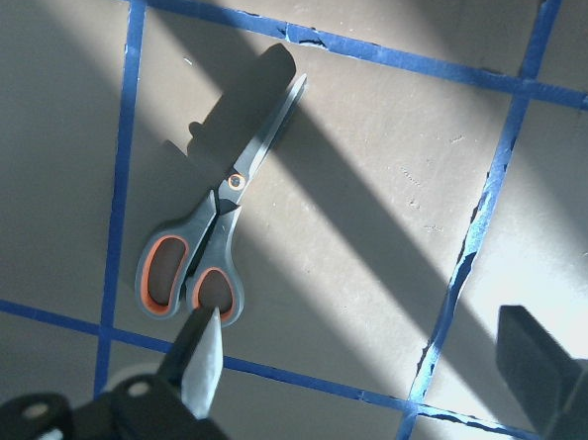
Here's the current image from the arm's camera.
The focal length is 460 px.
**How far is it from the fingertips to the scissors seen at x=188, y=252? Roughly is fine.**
The gap is 0.18 metres.

